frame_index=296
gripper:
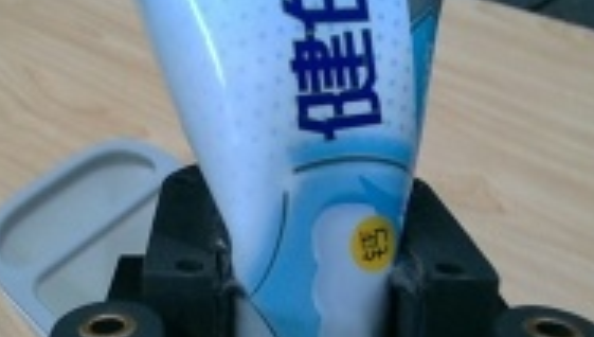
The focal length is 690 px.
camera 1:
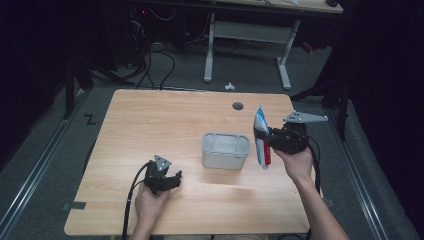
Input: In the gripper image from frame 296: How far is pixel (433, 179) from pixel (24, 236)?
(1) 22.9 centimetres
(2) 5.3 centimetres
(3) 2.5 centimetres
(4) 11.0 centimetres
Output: 1
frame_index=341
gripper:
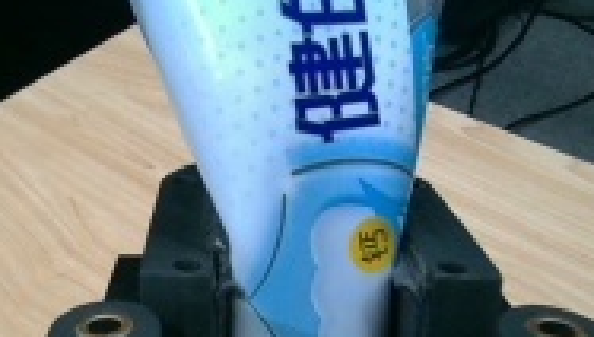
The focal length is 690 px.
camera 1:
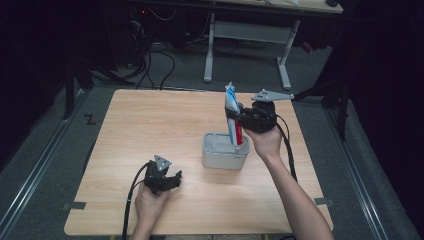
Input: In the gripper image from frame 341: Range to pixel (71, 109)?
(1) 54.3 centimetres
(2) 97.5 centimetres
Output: 1
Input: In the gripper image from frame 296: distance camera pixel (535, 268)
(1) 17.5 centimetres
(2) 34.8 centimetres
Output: 2
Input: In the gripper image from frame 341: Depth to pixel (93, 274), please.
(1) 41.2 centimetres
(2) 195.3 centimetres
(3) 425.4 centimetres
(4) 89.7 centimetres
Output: 1
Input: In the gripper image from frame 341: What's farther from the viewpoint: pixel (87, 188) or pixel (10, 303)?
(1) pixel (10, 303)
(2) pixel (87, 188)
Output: 2
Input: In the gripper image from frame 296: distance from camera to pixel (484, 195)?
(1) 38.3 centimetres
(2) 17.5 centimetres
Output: 1
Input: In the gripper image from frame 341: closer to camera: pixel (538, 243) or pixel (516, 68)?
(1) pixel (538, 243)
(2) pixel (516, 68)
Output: 1
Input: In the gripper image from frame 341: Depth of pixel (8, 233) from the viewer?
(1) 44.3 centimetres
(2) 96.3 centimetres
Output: 1
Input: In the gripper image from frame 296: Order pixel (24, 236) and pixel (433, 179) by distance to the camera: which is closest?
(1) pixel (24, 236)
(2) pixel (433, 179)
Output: 1
